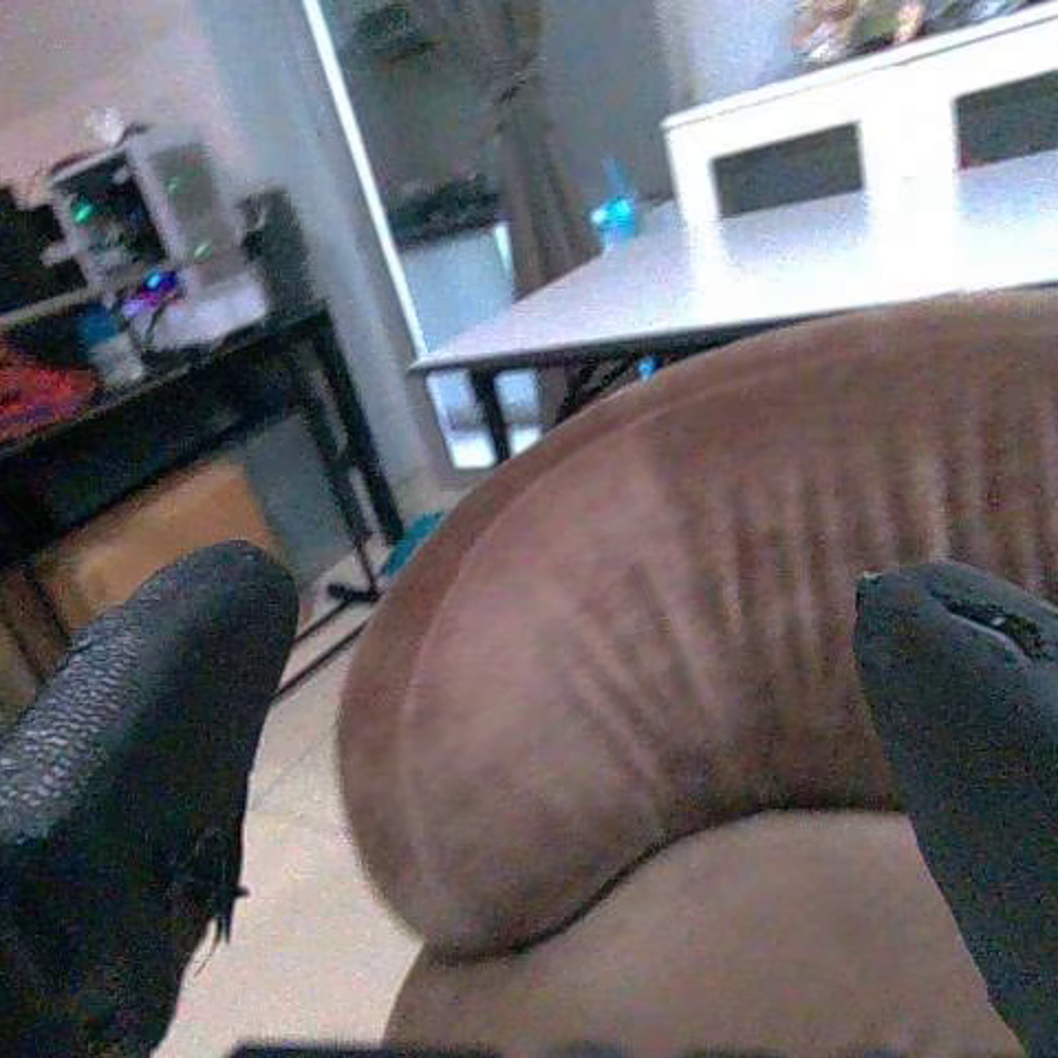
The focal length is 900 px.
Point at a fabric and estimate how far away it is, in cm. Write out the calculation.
Position in the image: (605, 671)
Edges: (704, 354), (859, 807)
Apparent size = sqrt((859 - 704)^2 + (807 - 354)^2) = 479 px
Actual size ≈ 39.2 cm
Depth = focal length * actual size / apparent size = 900 * 39.2 / 479 = 73.7 cm
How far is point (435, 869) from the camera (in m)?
0.645
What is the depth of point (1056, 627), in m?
0.077
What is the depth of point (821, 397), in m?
0.690
